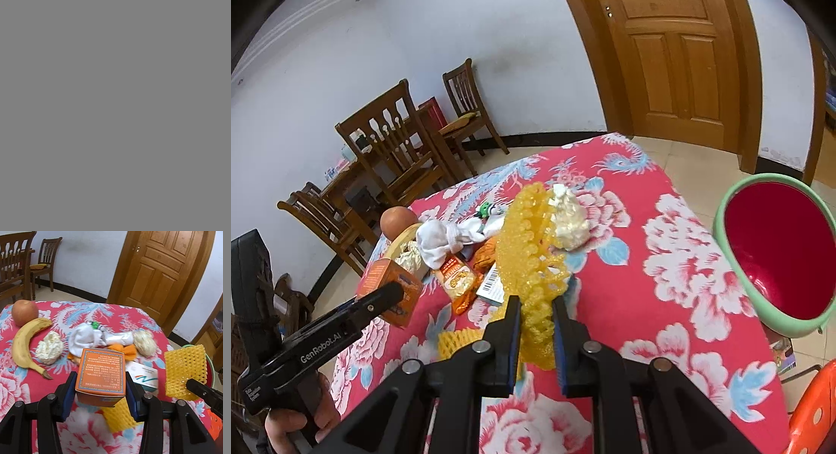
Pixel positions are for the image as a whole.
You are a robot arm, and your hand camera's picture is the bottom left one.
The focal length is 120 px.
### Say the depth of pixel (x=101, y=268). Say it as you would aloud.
One hundred twenty-seven centimetres.

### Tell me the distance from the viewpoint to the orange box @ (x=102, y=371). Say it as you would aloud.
Ten centimetres.

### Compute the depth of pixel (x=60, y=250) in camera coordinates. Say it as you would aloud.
One hundred nineteen centimetres.

